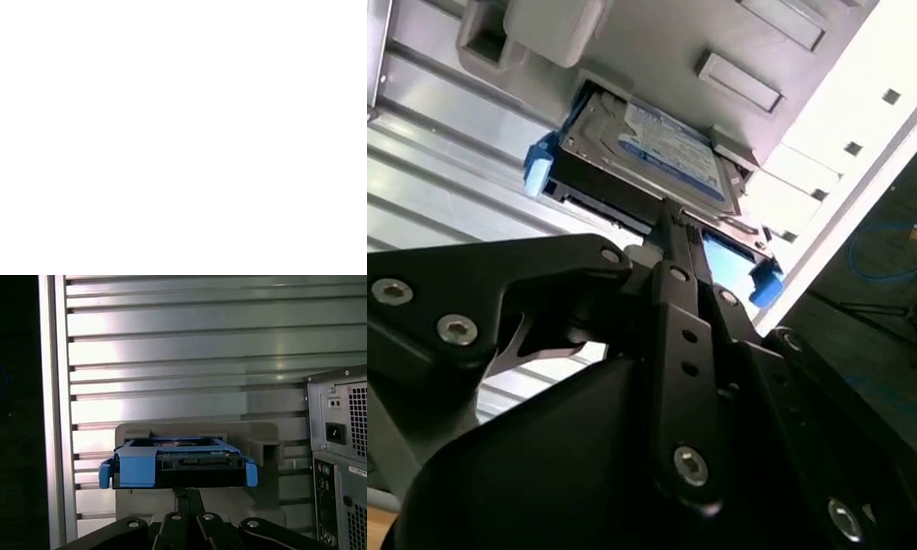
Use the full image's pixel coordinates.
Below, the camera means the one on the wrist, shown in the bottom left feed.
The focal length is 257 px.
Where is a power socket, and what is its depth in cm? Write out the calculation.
Position in the image: (335, 432)
Edge pixels: (335, 442), (336, 422)
Apparent size = √((336 - 335)² + (442 - 422)²) = 20 px
True size ≈ 2.5 cm
Distance from the camera = focal length × true size / apparent size = 257 × 2.5 / 20 = 32.1 cm
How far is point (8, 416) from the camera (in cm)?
114.1
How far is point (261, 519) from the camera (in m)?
0.109
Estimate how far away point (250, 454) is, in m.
0.332
